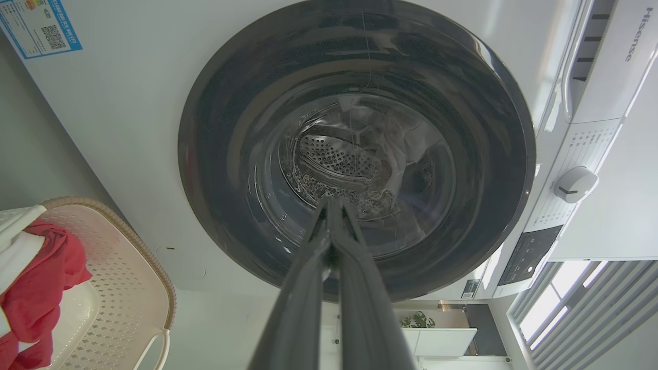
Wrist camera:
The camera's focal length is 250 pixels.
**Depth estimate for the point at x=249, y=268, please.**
45.3cm

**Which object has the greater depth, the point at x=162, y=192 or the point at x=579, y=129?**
the point at x=162, y=192

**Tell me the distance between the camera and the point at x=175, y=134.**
34.7cm

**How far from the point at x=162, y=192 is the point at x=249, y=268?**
19.7cm

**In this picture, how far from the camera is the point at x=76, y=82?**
32.0cm

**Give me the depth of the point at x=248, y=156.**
35.7cm

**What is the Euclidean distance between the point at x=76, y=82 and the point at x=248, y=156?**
25.3cm

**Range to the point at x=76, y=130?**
36.1cm

